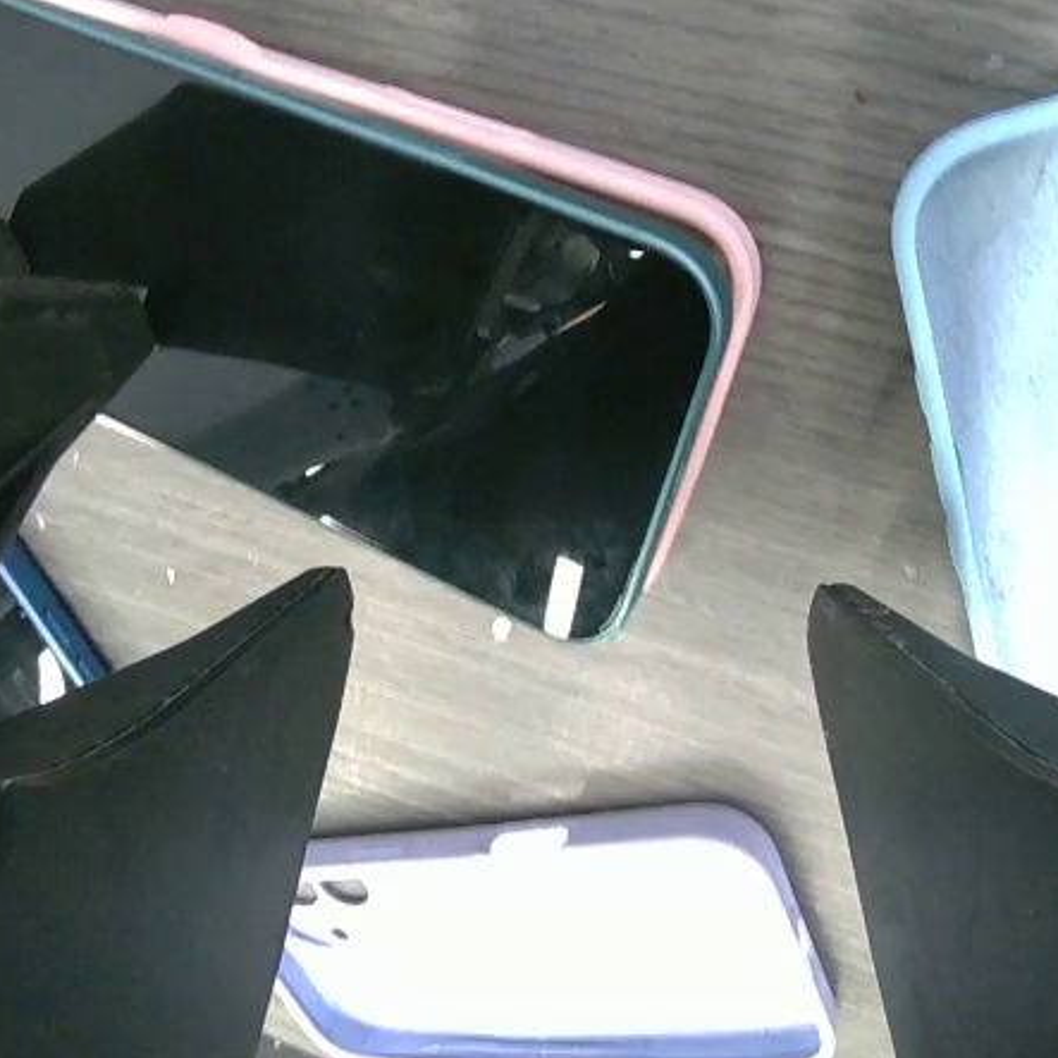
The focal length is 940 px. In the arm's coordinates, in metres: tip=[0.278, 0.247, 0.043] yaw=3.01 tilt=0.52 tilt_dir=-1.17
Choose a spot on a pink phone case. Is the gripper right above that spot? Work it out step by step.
Pink phone case: pixel (641, 189)
Where the gripper would land: (606, 548)
Gap right in the picture: about 0.003 m
Gap up in the picture: about 0.061 m
Picture right, in the arm's axes = (cos(yaw), sin(yaw)) = (cos(3.01), sin(3.01)) = (-0.991, 0.131)
Picture up, in the arm's axes = (-sin(yaw), cos(yaw)) = (-0.131, -0.991)
Move = gap right * picture right + gap up * picture up = 0.003 * (-0.991, 0.131) + 0.061 * (-0.131, -0.991) = (-0.011, -0.060) m
Goal = tip + move = (0.278, 0.247) + (-0.011, -0.060) = (0.267, 0.187) m
Distance to move = sqrt((-0.011)^2 + (-0.060)^2) = 0.061 m
Lined up (within 0.02 m)? 0.061 >= 0.02, so no
